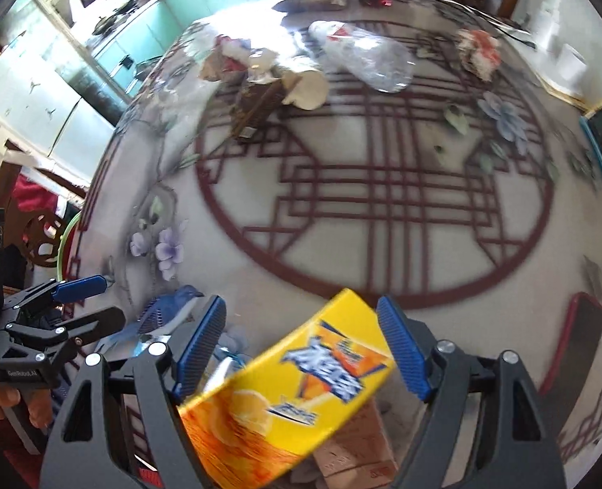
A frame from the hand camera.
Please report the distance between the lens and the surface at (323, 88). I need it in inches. ~8.0 inches.
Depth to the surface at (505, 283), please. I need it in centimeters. ~14.9 centimeters.
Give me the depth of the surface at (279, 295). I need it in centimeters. ~18.6 centimeters.
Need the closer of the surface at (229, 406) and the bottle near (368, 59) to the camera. The surface at (229, 406).
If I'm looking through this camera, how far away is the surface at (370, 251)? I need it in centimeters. ~18.0 centimeters.
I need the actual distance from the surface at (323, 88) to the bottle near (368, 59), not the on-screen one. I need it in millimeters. ~54 millimeters.
